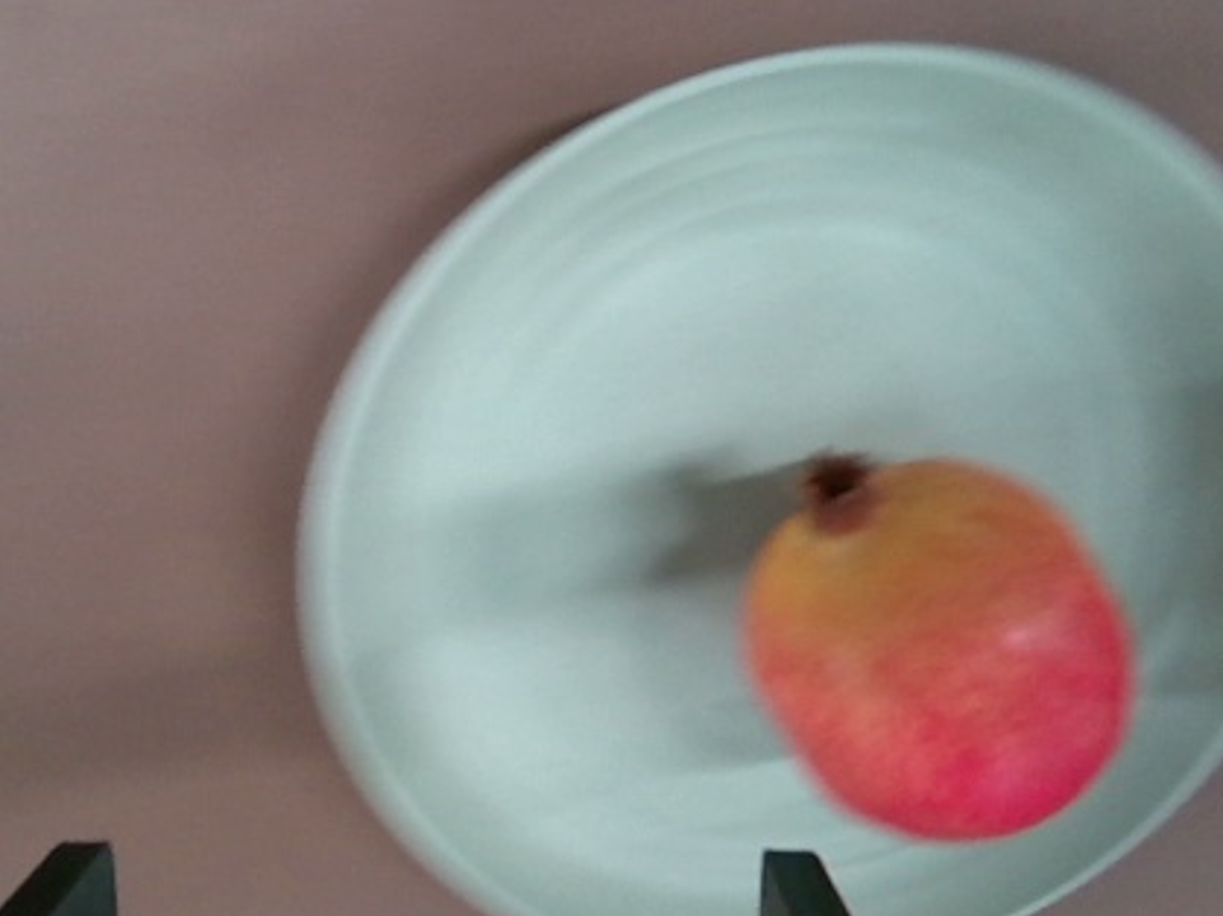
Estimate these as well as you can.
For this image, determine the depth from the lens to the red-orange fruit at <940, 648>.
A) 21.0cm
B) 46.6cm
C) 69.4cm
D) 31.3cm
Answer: A
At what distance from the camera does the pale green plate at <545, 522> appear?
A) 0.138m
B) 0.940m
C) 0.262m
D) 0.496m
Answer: C
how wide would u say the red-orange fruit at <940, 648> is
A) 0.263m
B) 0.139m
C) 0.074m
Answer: C
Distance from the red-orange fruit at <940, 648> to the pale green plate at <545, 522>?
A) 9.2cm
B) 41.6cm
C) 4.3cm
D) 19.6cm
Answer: A
